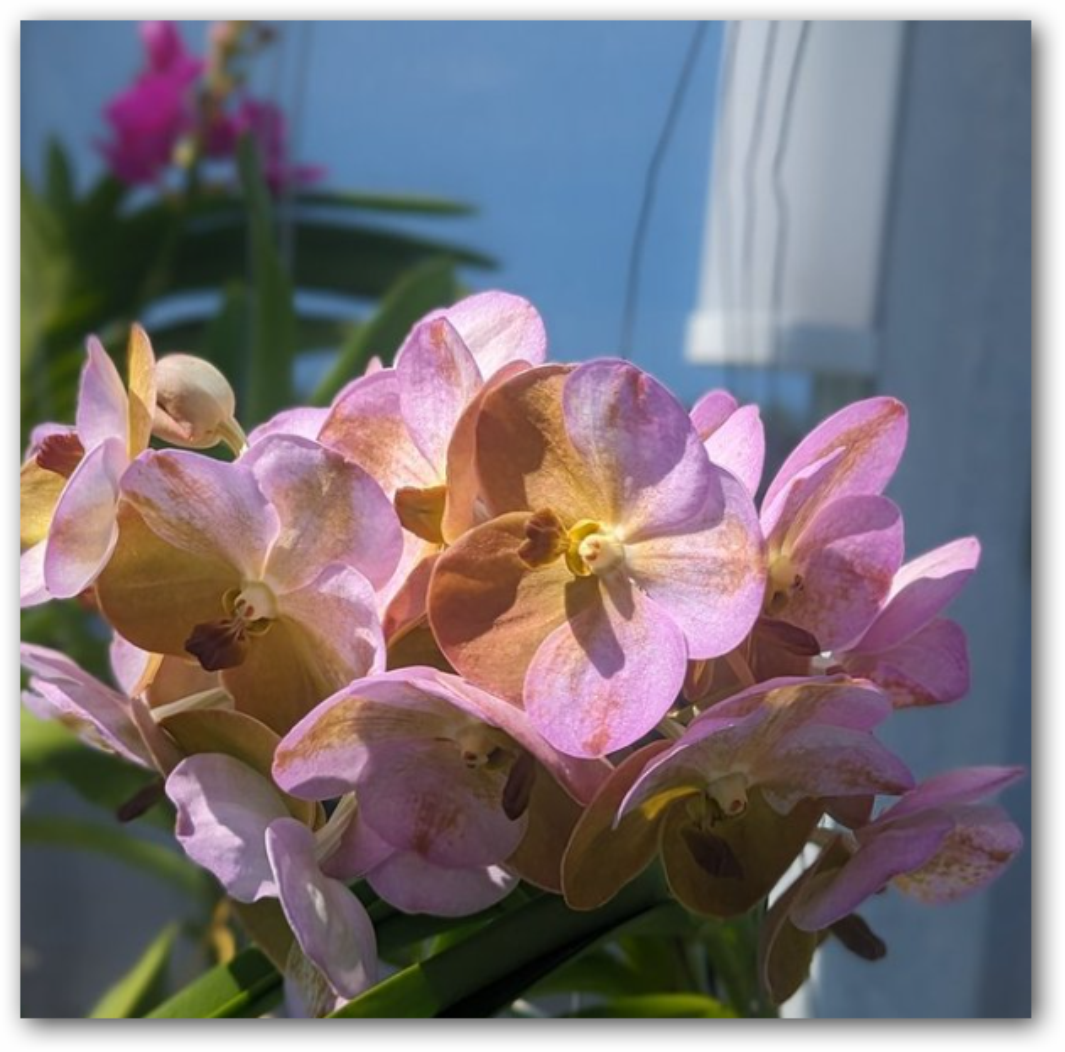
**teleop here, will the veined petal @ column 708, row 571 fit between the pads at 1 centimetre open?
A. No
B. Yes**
A

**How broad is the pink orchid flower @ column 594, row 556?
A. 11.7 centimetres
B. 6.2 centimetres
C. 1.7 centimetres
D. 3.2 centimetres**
B

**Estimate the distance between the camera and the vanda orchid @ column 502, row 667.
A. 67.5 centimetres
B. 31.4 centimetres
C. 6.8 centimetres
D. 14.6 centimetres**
B

